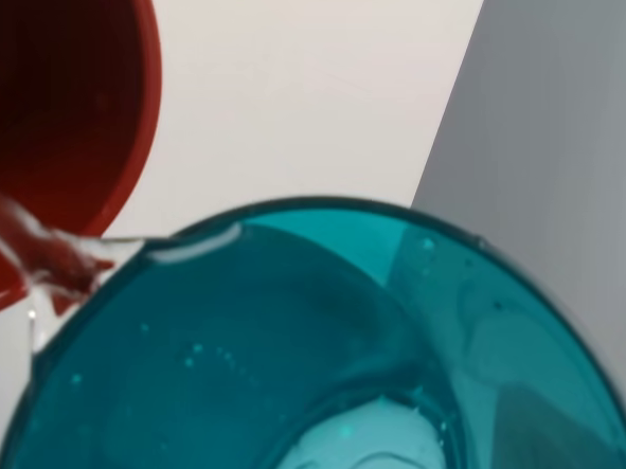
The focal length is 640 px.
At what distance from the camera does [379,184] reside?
0.299 metres

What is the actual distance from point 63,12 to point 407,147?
19.5 centimetres

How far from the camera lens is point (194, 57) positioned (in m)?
0.212

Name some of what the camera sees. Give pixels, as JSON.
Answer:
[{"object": "cup", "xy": [314, 366]}]

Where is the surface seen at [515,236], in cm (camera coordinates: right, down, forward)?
(13.1, 0.1, 42.2)

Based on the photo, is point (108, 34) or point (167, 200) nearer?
point (108, 34)

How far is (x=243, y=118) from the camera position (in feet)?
0.770

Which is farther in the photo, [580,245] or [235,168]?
[580,245]

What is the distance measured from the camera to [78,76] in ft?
0.434

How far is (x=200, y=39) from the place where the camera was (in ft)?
0.693

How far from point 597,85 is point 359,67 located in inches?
7.47

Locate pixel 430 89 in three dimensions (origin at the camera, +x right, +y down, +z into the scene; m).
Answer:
(0.054, -0.066, 0.295)

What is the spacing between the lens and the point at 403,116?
29.1 centimetres

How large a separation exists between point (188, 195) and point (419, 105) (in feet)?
0.398

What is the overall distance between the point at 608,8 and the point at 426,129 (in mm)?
152

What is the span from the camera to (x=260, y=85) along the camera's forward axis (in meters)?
0.234

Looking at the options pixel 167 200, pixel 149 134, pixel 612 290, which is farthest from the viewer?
pixel 612 290

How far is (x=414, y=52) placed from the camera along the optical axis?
0.280 m
